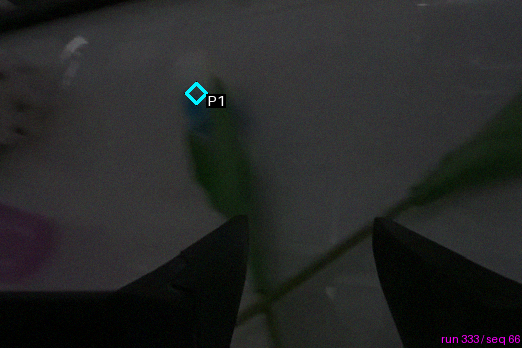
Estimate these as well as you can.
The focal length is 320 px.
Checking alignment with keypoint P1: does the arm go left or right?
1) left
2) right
1
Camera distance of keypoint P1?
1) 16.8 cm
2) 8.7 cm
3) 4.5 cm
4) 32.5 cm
1
